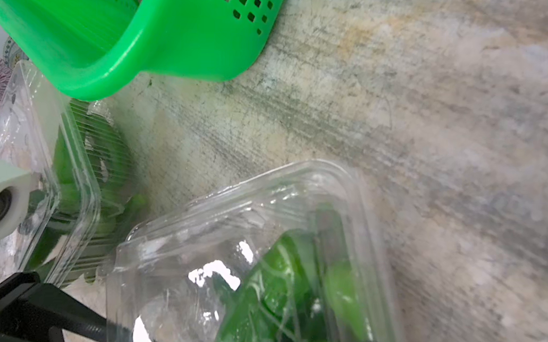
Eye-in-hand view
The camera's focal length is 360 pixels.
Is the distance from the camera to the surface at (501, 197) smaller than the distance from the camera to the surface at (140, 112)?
yes
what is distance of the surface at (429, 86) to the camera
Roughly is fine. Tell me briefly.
I'd estimate 0.16 m.
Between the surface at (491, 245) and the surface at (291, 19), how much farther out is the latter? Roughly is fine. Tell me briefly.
0.07 m, approximately.
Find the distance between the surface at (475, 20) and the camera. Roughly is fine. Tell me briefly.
I'd estimate 0.15 m.
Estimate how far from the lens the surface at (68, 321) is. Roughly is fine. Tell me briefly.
0.19 m from the camera.
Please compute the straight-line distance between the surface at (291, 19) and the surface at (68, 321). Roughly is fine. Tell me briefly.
Just about 0.20 m.
